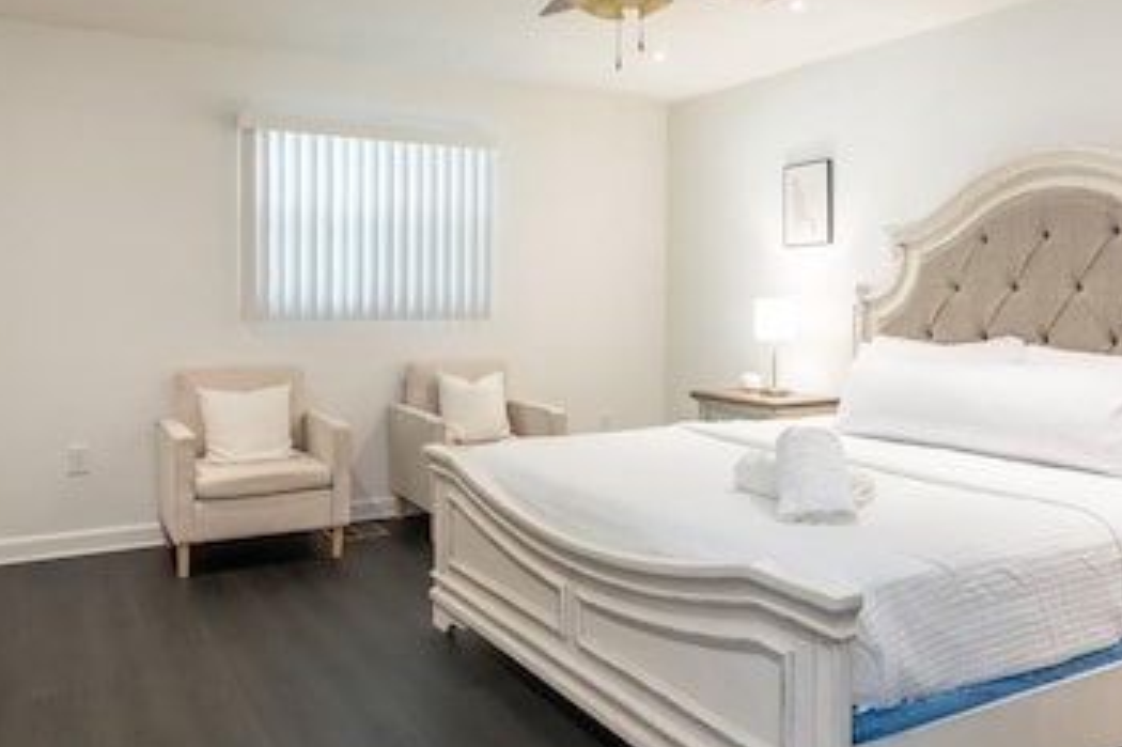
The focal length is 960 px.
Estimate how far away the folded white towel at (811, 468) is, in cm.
252.4
